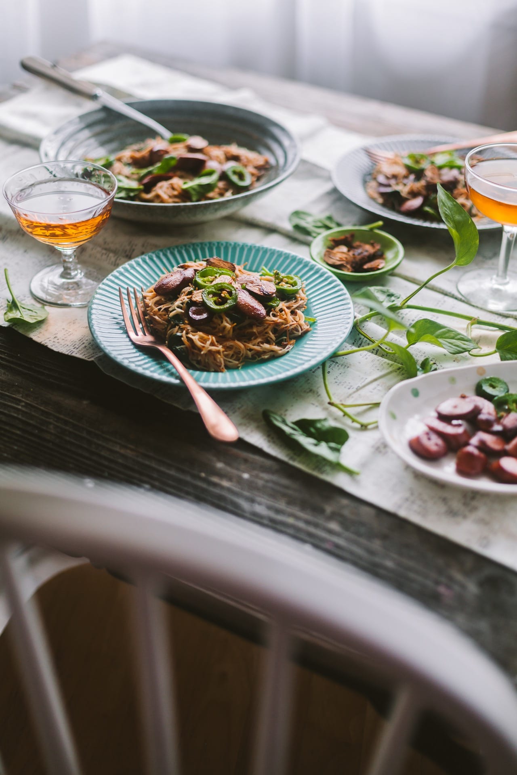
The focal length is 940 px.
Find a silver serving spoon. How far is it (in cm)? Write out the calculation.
Pixel: (88, 92)
Edges: (22, 59), (171, 134)
Size in the image = √((171 − 22)² + (134 − 59)²) = 167 px
True size ≈ 18.1 cm
Distance = focal length × true size / size in the image = 940 × 18.1 / 167 = 101.9 cm
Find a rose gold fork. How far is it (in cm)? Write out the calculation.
Pixel: (196, 391)
Edges: (118, 289), (233, 439)
Size in the image = √((233 − 118)² + (439 − 289)²) = 189 px
True size ≈ 13.5 cm
Distance = focal length × true size / size in the image = 940 × 13.5 / 189 = 67.1 cm
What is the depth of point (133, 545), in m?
0.460
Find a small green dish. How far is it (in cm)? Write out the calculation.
Pixel: (360, 236)
Edges: (310, 249), (403, 255)
Size in the image = √((403 − 310)² + (255 − 249)²) = 93 px
True size ≈ 8.5 cm
Distance = focal length × true size / size in the image = 940 × 8.5 / 93 = 85.9 cm
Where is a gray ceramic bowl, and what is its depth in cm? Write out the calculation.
Pixel: (183, 120)
Edges: (42, 141), (297, 157)
Size in the image = √((297 − 42)² + (157 − 141)²) = 256 px
True size ≈ 27.3 cm
Distance = focal length × true size / size in the image = 940 × 27.3 / 256 = 100.2 cm
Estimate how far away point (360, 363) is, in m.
0.744
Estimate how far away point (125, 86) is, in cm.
118.4
